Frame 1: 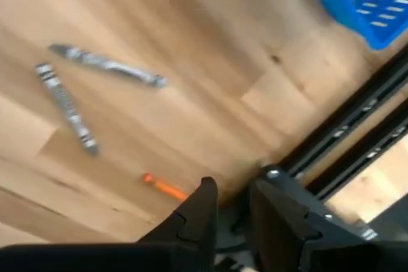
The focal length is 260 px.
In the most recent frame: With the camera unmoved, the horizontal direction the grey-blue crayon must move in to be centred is right.
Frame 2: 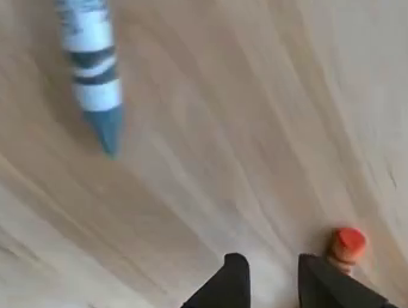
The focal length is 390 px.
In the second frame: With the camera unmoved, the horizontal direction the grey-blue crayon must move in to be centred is right.
